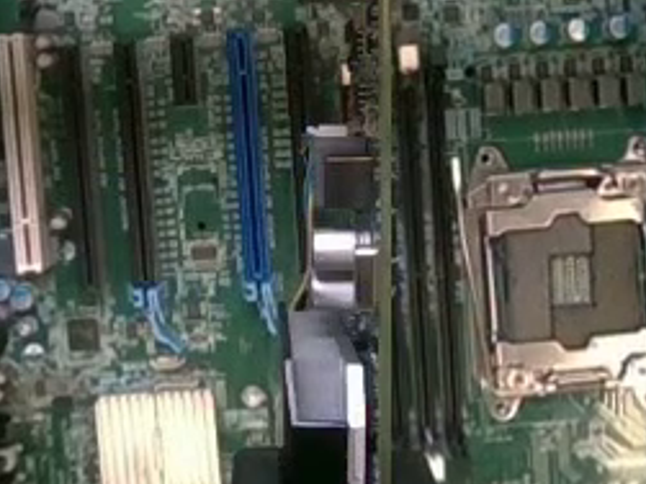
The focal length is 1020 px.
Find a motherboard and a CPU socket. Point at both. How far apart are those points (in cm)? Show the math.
Motherboard: pixel (598, 52), depth ≈ 36.9 cm
CPU socket: pixel (570, 245), depth ≈ 37.3 cm
Difference across the image ≈ 7.1 cm
Depth difference = 37.3 − 36.9 = 0.4 cm
Straight-line distance = √(difference across the image² + depth difference²) = √(7.1² + 0.4²) = 7.1 cm
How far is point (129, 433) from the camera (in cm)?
37.8
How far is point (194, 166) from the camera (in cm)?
37.3
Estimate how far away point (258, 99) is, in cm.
37.0
